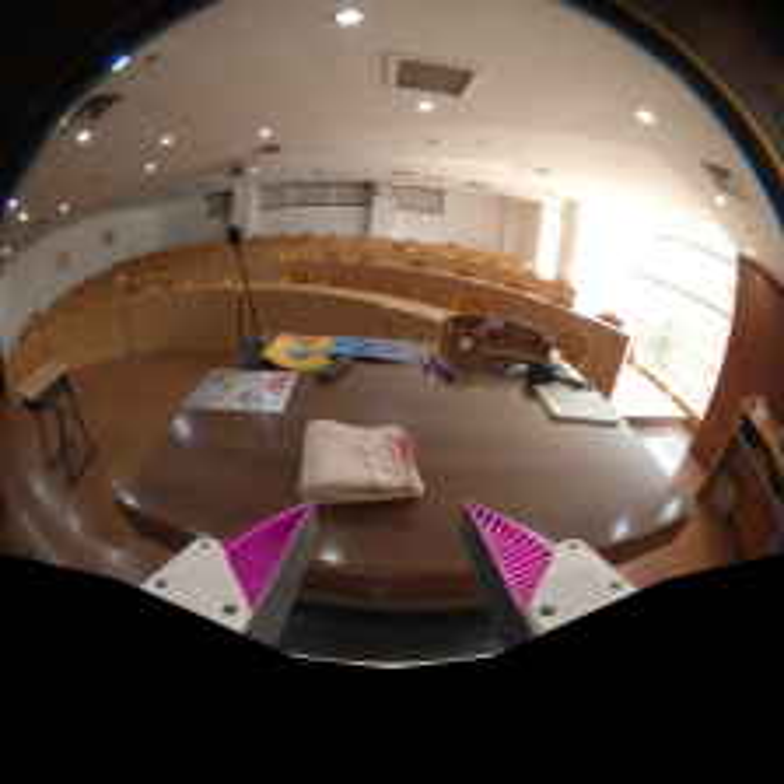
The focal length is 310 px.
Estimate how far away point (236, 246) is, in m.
0.582
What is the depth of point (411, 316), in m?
2.195
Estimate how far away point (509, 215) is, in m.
6.409
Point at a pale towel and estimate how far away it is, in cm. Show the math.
Pixel: (341, 463)
Opposite edges: (302, 462), (411, 462)
Apparent span = 411 - 302 = 109 px
Actual span ≈ 18.1 cm
Depth = focal length · actual span / apparent span = 310 · 18.1 / 109 = 51.5 cm
